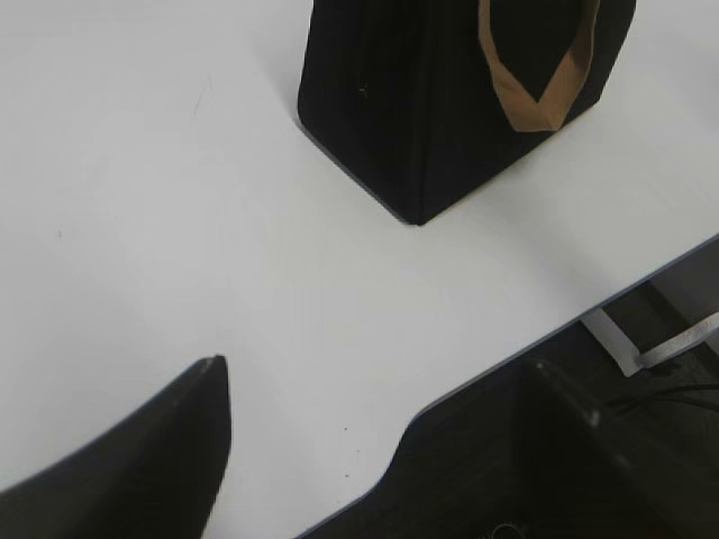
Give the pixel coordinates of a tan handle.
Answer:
[528,107]

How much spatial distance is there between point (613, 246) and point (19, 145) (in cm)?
49.4

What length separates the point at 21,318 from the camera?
0.369 m

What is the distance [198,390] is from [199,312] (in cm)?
29.8

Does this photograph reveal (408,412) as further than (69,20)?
No

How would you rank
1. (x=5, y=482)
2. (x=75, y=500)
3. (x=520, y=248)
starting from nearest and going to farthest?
(x=75, y=500) → (x=5, y=482) → (x=520, y=248)

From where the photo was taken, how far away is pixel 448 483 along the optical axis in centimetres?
104.8

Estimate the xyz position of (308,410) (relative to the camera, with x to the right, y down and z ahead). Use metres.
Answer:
(-0.035, 0.101, 0.354)

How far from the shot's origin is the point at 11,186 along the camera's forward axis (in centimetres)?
43.2

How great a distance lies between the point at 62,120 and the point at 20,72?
8.2cm

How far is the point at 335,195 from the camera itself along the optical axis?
1.513 ft

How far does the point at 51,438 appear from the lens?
12.81 inches

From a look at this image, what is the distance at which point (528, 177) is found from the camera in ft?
1.610

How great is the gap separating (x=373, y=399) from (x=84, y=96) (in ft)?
1.239

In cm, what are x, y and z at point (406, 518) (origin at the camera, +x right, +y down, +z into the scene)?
(7.9, 48.1, 101.1)

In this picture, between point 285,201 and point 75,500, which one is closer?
point 75,500

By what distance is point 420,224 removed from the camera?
44.6cm

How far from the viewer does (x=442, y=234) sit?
0.448 metres

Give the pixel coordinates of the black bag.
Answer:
[416, 101]
